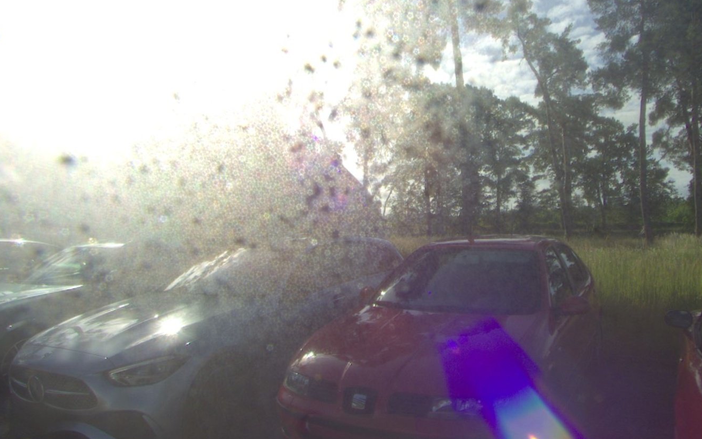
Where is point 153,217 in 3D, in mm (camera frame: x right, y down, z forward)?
(-24399, -204, 66490)

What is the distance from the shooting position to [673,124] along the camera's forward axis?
4520 centimetres

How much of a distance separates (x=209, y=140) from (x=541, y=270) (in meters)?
26.9

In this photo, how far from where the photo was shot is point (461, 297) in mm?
4946

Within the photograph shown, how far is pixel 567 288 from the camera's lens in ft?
13.3

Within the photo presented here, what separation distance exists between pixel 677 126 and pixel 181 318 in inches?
2131

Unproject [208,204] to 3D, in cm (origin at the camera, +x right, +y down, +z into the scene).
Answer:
(-697, -69, 2621)

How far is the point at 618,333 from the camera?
578cm

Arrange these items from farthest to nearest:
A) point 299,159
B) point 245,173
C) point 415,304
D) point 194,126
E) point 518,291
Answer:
point 194,126
point 299,159
point 245,173
point 518,291
point 415,304

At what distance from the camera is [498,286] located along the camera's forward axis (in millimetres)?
5526

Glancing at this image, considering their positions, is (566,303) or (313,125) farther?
(313,125)

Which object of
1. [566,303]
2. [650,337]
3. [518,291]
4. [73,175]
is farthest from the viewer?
[73,175]

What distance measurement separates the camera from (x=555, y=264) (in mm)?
4331

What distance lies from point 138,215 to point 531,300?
66.0 m

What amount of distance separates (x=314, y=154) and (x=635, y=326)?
1067 cm

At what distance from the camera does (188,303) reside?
4.46 meters

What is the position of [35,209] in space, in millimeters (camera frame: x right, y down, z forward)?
(-31792, -935, 55113)

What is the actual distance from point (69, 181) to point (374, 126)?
23.3 m

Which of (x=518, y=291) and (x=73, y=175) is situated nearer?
(x=518, y=291)

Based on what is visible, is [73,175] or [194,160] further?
[73,175]

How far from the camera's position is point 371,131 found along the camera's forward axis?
548 inches

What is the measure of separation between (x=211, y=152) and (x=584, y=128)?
131 feet

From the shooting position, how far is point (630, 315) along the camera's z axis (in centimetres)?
686
